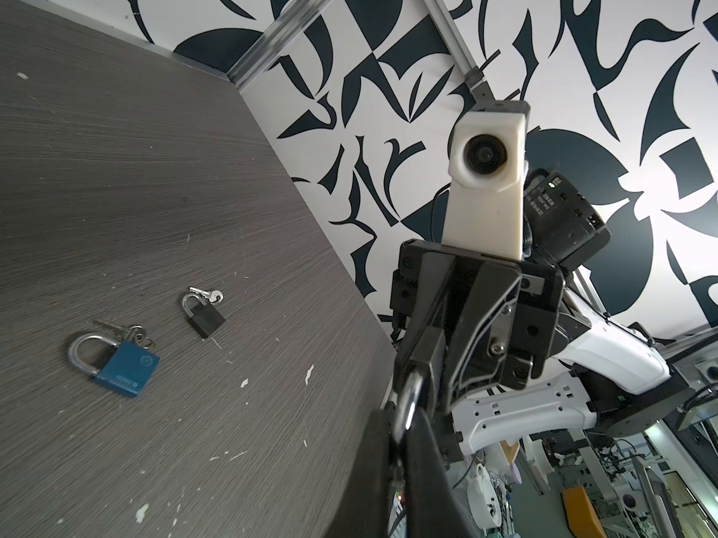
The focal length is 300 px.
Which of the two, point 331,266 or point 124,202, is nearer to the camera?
point 124,202

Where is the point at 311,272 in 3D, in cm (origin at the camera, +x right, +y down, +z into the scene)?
(-8.9, 0.5, 61.2)

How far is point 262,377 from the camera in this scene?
0.42 m

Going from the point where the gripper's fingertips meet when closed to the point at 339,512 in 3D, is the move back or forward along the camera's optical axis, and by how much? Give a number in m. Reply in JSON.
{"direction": "back", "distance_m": 0.036}

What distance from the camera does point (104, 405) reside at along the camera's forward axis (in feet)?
0.94

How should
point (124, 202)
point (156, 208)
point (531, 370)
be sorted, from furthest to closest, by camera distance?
point (156, 208) → point (124, 202) → point (531, 370)

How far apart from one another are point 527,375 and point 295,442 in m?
0.34

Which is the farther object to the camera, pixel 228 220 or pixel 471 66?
pixel 471 66

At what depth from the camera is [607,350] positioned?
30.5cm

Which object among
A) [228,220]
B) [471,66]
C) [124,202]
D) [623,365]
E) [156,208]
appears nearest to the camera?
[623,365]

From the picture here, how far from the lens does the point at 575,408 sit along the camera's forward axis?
0.39 m

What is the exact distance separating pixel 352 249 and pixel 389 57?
420 mm

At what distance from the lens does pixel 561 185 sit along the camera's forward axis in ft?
0.69

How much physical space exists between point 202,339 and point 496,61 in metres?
0.69

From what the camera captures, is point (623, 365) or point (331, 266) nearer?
point (623, 365)

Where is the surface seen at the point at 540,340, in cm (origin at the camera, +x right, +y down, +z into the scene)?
(10.5, 3.9, 16.3)

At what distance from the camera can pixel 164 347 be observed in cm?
34.2

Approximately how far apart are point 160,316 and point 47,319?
8.4 centimetres

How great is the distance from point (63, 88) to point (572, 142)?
2.611ft

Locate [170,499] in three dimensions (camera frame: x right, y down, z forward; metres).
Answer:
(-0.161, 0.187, 0.292)

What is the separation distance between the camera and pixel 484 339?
0.16 m

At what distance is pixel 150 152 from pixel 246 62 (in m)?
0.41

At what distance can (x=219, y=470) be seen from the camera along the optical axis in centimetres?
33.1

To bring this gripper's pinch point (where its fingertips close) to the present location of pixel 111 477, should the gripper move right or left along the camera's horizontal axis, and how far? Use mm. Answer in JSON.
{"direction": "left", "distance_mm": 203}

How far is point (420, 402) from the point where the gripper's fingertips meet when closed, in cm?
1.4

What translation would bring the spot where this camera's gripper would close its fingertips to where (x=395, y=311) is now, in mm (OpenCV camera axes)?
(16, -20, 116)

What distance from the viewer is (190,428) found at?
32.7cm
